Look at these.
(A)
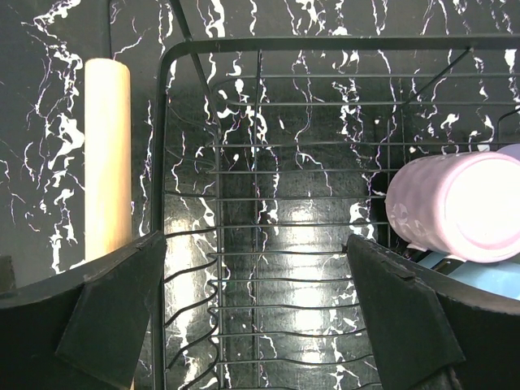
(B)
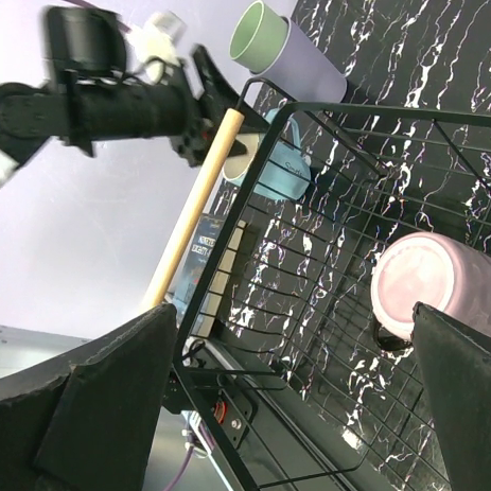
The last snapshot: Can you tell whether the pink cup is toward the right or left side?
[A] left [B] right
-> B
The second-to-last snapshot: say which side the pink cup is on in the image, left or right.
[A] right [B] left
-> A
